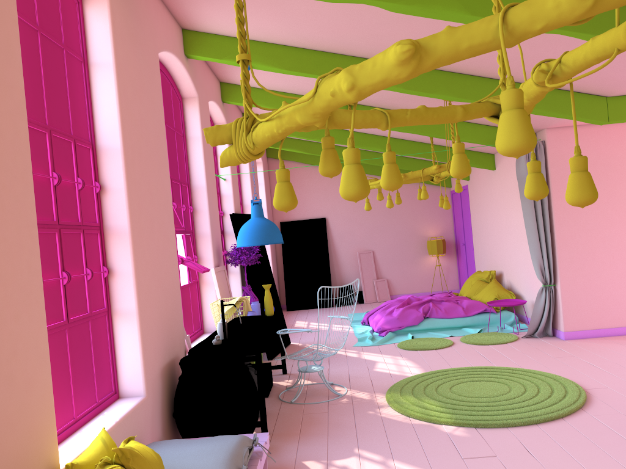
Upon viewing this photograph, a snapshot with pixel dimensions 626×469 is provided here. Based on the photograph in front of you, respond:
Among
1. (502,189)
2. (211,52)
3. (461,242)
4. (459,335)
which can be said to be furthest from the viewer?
(461,242)

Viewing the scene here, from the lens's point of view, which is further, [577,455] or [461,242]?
[461,242]

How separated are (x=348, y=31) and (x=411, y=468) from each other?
12.7ft

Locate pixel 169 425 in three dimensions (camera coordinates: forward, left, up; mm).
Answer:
(4281, 1137, -1459)

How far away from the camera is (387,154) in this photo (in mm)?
2389

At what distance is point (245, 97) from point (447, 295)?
8.48 m

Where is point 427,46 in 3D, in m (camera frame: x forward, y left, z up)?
(1.49, -0.31, 0.54)

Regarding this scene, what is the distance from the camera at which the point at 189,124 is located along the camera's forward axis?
6.45 m

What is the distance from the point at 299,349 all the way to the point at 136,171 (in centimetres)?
511

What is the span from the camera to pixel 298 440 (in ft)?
15.3

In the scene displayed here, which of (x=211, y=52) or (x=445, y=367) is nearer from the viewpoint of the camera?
(x=211, y=52)

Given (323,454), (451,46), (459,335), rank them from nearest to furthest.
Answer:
(451,46)
(323,454)
(459,335)

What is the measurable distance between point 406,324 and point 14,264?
7.21 m

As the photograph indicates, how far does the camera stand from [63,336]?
3.20m

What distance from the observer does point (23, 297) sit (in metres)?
2.45

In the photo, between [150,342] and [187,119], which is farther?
[187,119]

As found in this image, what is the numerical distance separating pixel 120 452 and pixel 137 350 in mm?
1343

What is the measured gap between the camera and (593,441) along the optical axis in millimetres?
4078

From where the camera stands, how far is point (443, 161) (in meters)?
9.88

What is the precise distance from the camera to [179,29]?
580cm

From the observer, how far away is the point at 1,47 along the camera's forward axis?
246cm

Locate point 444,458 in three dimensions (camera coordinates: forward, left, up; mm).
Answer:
(4016, -976, -1618)

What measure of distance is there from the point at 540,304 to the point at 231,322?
4.66 meters
